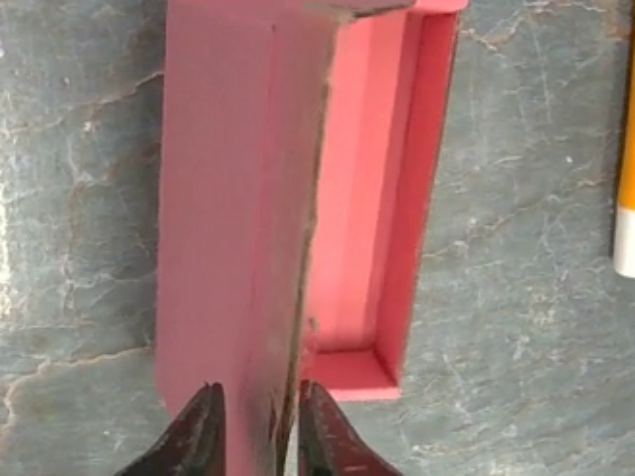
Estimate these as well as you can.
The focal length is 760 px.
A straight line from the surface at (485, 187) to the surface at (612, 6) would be 6.9 cm long.
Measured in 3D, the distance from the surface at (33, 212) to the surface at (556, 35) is 17.6 cm.
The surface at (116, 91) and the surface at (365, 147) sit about 7.7 cm from each other.
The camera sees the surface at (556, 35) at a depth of 25.5 cm.
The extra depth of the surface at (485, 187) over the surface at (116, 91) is 4.3 cm.
